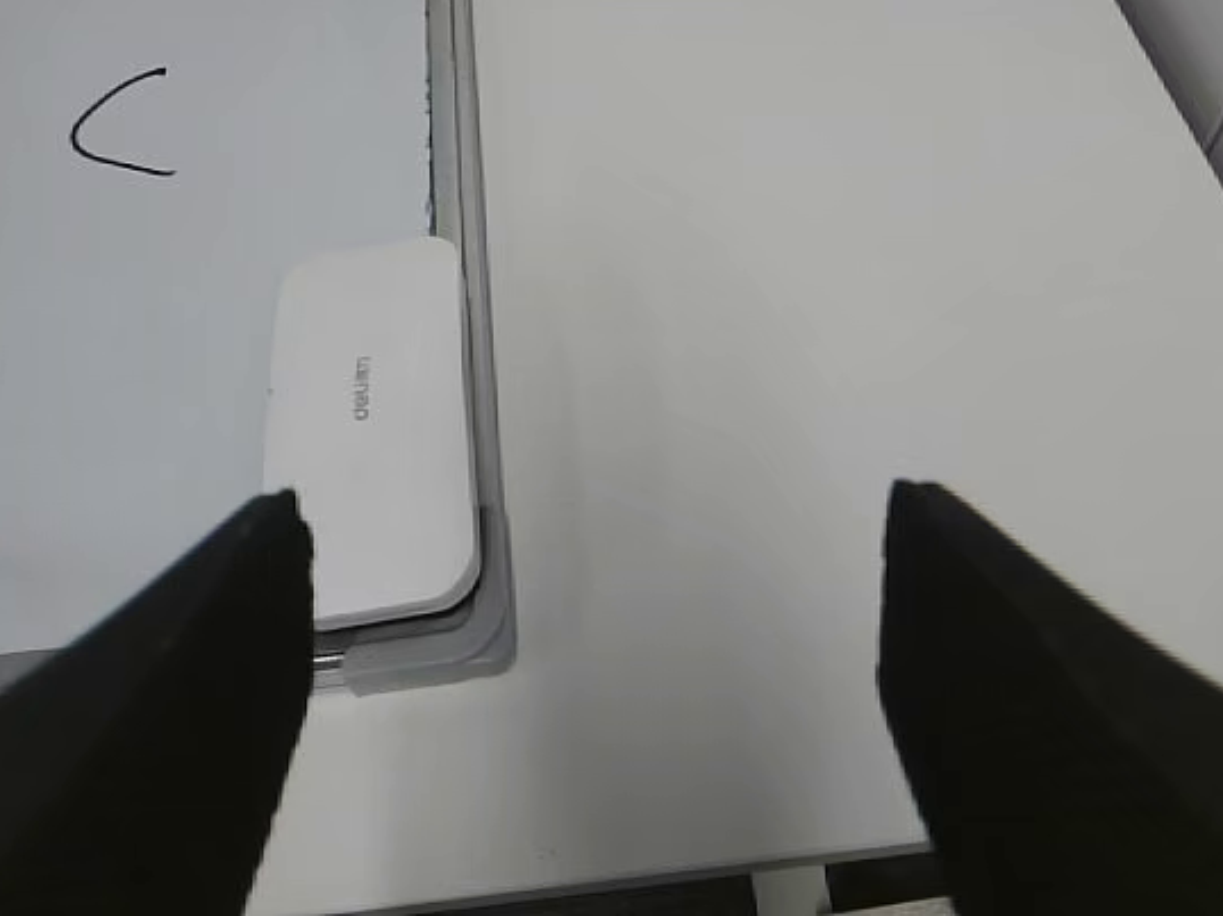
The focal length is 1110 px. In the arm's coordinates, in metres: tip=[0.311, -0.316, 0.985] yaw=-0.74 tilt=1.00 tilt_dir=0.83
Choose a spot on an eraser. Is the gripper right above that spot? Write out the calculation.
Eraser: pixel (373, 426)
Where the gripper would land: (587, 853)
Offset right in the picture ≈ -0.062 m
Offset up in the picture ≈ 0.114 m
Picture right, in the arm's axes = (cos(yaw), sin(yaw)) = (cos(-0.74), sin(-0.74)) = (0.738, -0.674)
Picture up, in the arm's axes = (-sin(yaw), cos(yaw)) = (0.674, 0.738)
Move = offset right × picture right + offset up × picture up = -0.062 × (0.738, -0.674) + 0.114 × (0.674, 0.738) = (0.031, 0.126) m
Target = tip + move = (0.311, -0.316) + (0.031, 0.126) = (0.342, -0.190) m
Length of the move = √(0.031² + 0.126²) = 0.130 m
Lined up (within 0.02 m)? 0.130 ≥ 0.02, so no
